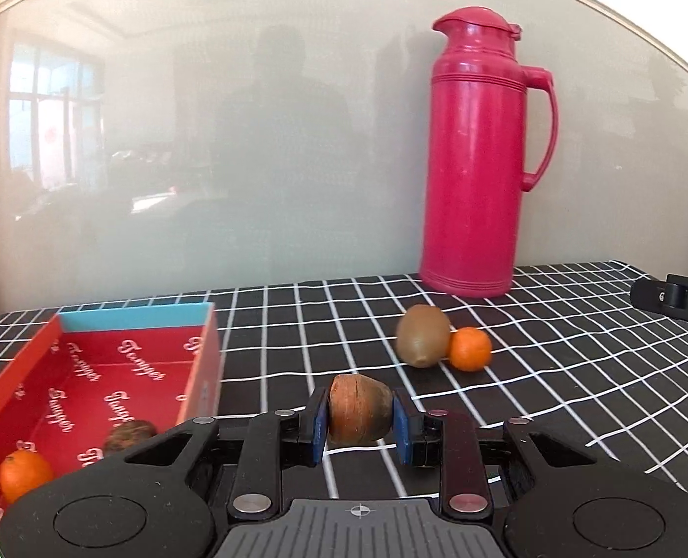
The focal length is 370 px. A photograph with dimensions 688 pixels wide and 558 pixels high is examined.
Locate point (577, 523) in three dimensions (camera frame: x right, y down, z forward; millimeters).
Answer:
(41, 42, 44)

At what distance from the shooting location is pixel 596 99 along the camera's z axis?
1.662ft

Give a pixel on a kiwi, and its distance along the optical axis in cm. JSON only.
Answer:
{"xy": [422, 335], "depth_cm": 29.4}

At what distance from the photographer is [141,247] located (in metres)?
0.469

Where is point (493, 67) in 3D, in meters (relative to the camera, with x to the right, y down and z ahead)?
(0.171, -0.254, 0.358)

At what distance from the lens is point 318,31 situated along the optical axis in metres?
0.416

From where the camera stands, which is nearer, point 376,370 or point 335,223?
point 376,370

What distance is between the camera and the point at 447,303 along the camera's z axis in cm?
42.7

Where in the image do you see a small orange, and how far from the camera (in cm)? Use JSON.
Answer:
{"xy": [469, 348], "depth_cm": 29.0}

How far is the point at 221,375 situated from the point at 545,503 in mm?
286

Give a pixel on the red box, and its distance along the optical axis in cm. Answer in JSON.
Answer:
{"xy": [114, 362], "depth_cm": 29.4}

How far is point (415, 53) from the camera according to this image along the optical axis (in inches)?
17.57

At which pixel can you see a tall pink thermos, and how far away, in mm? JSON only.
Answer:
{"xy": [478, 165], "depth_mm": 404}

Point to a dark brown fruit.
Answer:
[128, 435]

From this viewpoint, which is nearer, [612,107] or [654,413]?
[654,413]

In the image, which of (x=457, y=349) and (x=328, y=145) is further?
(x=328, y=145)

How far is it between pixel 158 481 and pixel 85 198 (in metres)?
0.523

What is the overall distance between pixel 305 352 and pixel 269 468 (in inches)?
10.44

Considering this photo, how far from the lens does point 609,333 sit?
1.147 feet

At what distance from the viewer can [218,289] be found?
471 mm

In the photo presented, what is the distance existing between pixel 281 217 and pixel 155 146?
0.205 meters

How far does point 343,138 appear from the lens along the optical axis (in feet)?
1.556
